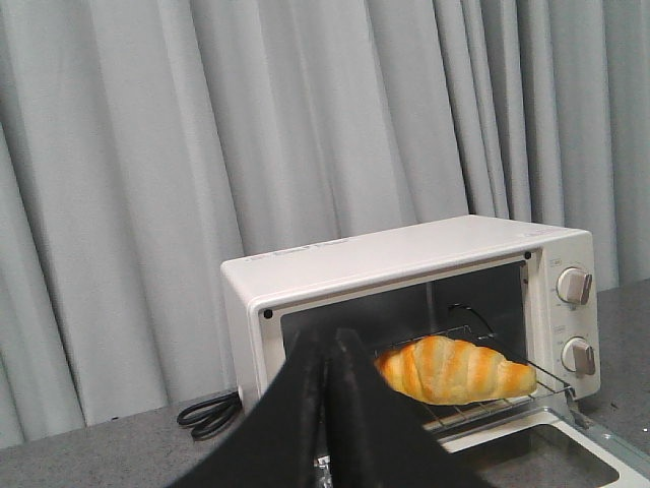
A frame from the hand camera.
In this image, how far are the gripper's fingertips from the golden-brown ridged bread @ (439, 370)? Estimated at 0.366 meters.
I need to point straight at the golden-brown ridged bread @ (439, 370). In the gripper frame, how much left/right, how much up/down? Move 0.107 meters to the right and 0.211 meters down.
